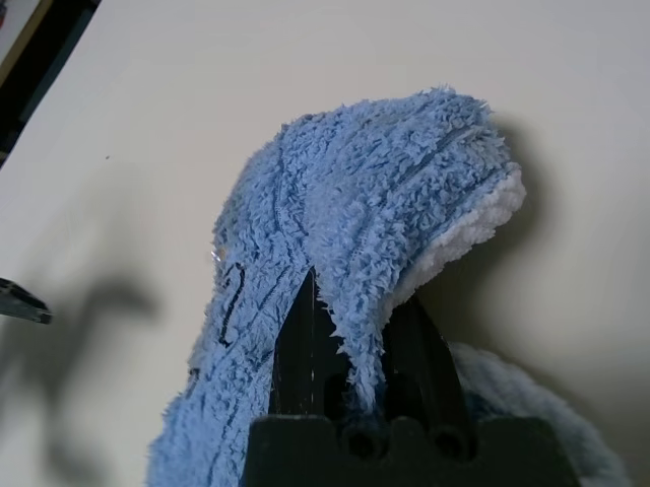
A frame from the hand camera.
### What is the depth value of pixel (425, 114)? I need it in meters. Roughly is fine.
0.10

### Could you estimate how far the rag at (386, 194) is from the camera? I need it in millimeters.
92

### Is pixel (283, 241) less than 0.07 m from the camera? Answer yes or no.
no

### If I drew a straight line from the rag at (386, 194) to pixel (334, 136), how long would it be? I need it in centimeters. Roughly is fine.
3

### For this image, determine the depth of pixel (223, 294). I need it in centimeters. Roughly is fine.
12

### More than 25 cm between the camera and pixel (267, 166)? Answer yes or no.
no

